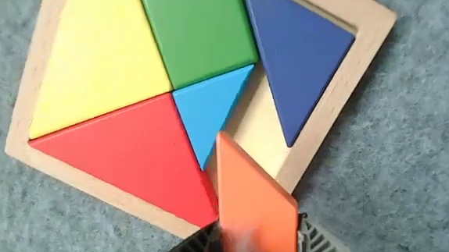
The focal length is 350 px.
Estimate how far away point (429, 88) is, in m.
0.139
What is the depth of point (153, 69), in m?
0.137
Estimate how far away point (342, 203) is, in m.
0.158
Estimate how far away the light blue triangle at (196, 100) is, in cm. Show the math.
Real span: about 2.3 cm
Edge pixels: (175, 90), (227, 116)
Span in the image = sqrt((227 - 175)^2 + (116 - 90)^2) = 58 px
Depth = focal length * real span / span in the image = 350 * 2.3 / 58 = 13.9 cm
